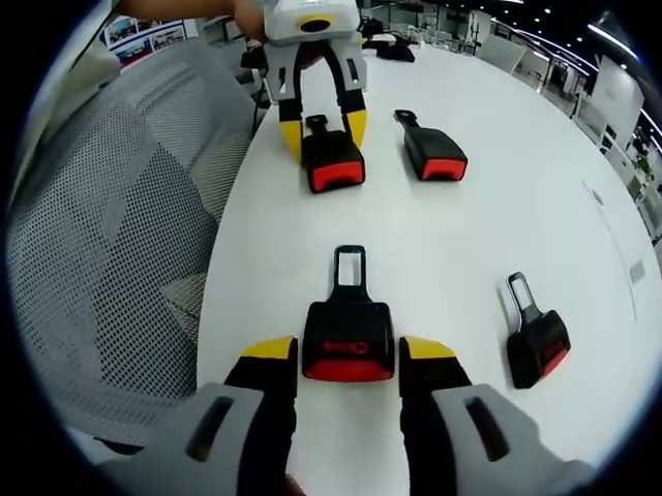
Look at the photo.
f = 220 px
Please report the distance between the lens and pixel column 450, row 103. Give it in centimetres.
32.2
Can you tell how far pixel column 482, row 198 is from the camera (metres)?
0.192
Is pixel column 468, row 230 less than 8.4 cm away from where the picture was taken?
No
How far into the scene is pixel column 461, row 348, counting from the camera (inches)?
4.8
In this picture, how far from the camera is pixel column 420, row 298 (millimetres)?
144
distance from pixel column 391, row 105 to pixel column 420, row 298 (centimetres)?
31.9
